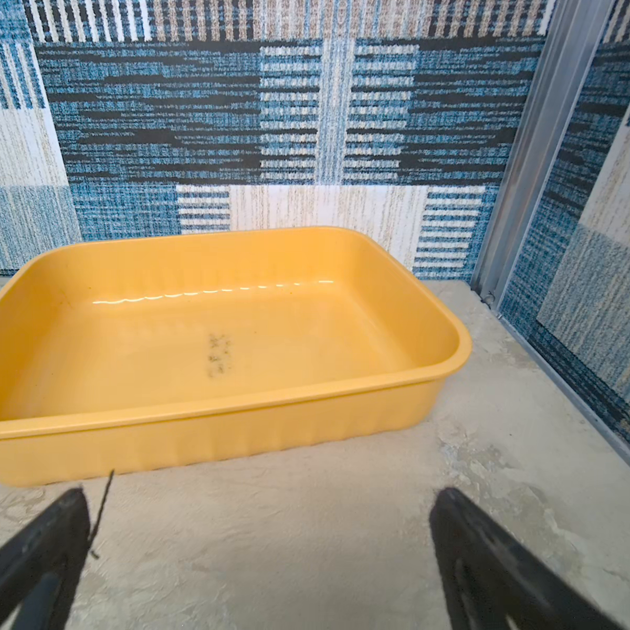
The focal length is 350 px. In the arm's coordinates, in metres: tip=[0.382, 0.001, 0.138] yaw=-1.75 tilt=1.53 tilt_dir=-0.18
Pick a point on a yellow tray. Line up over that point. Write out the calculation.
Yellow tray: pixel (147, 353)
Spot straight below the gripper: below the image
Gap right in the image ≈ -0.116 m
Gap up in the image ≈ 0.225 m
Image right, in the arm's axes = (cos(yaw), sin(yaw)) = (cos(-1.75), sin(-1.75)) = (-0.178, -0.984)
Image up, in the arm's axes = (-sin(yaw), cos(yaw)) = (0.984, -0.178)
Move = gap right × image right + gap up × image up = -0.116 × (-0.178, -0.984) + 0.225 × (0.984, -0.178) = (0.242, 0.074) m
Target = tip + move = (0.382, 0.001) + (0.242, 0.074) = (0.624, 0.075) m
Distance to move = √(0.242² + 0.074²) = 0.253 m
Already lined up (within 0.02 m)? 0.253 ≥ 0.02, so no
